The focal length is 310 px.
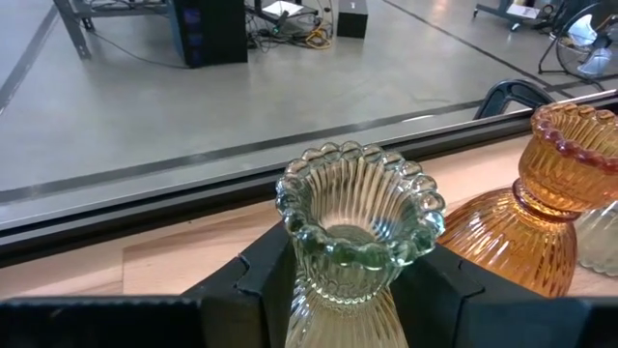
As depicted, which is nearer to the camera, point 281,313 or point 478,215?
point 281,313

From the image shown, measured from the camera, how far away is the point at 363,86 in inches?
83.80

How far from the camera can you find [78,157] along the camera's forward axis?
147.3cm

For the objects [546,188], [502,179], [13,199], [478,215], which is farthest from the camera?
[13,199]

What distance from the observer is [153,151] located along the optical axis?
1554 millimetres

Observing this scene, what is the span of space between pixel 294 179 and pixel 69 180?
1.657 meters

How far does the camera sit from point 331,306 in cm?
9.4

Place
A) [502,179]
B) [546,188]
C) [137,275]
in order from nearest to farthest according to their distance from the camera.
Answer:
[546,188] → [137,275] → [502,179]

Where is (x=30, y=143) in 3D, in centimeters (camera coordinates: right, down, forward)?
(-137.1, -16.3, 150.7)

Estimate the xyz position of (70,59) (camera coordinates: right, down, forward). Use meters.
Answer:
(-1.641, -0.802, 2.108)

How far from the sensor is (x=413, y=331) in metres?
0.080

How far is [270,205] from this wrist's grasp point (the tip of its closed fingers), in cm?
14.9

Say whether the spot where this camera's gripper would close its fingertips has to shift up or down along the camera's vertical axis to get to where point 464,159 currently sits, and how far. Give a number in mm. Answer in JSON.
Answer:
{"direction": "up", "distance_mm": 37}

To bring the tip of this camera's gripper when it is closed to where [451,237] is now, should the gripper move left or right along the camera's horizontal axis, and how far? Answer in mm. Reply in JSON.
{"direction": "right", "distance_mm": 53}

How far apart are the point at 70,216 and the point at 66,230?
0.013 m

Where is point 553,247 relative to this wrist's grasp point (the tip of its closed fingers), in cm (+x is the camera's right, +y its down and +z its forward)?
(7.9, 0.7, 0.5)

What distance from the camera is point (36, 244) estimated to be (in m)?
0.204

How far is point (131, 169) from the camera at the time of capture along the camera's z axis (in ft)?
4.727

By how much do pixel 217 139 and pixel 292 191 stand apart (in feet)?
5.416

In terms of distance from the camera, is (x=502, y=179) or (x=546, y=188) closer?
(x=546, y=188)

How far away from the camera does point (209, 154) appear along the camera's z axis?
155.6cm

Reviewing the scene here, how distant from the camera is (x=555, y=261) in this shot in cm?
11.7

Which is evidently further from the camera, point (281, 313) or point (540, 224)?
point (540, 224)

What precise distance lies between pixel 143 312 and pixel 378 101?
206.1 cm

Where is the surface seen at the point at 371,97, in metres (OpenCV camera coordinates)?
(0.388, -0.520, 2.035)

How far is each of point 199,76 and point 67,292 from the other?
212.8cm

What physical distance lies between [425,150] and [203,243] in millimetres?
227
